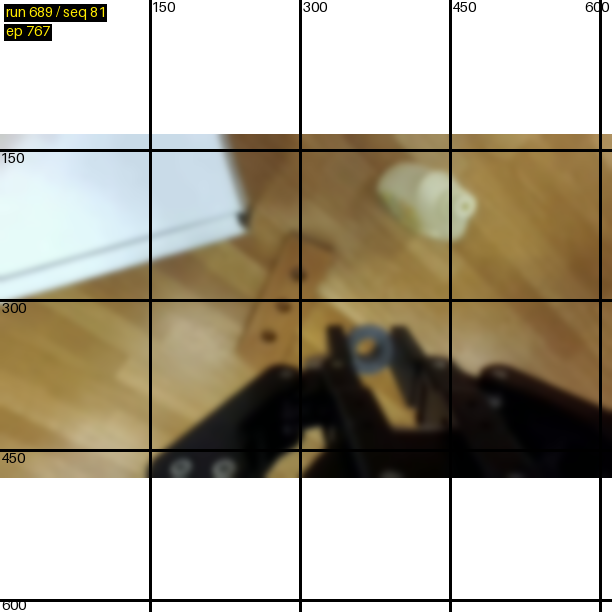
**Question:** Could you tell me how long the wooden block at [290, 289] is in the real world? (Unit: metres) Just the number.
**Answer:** 0.124

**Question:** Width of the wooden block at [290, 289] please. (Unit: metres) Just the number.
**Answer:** 0.041

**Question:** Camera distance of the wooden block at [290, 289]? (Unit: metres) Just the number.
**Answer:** 0.296

